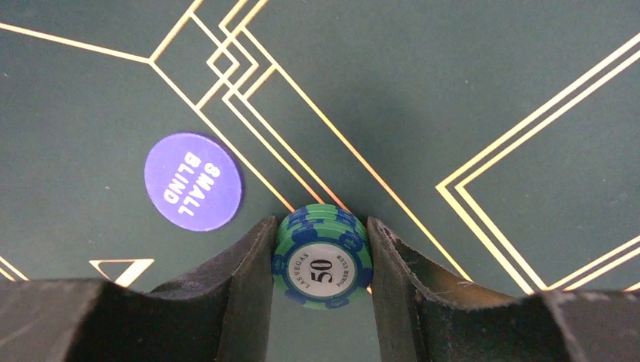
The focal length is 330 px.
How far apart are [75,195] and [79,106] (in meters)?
0.046

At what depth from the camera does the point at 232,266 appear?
8.8cm

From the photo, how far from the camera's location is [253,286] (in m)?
0.095

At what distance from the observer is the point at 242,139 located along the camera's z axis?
14.6cm

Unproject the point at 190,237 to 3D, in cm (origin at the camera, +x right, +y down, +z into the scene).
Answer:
(-6.8, 2.6, 16.5)

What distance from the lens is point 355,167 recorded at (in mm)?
143

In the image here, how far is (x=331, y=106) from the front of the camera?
137mm

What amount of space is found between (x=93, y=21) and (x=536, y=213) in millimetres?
207

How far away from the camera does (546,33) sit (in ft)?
0.391

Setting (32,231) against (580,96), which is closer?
(580,96)

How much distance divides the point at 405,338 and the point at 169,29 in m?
0.145

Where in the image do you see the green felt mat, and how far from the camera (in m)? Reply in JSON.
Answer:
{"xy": [453, 90], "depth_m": 0.129}

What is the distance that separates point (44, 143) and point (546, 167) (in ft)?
0.758

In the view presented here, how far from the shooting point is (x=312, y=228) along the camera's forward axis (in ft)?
0.405

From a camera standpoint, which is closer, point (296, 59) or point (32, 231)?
point (296, 59)

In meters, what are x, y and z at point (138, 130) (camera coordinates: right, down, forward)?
(-0.087, -0.025, 0.151)

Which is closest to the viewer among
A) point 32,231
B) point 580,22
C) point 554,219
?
point 580,22

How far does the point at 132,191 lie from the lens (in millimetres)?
161
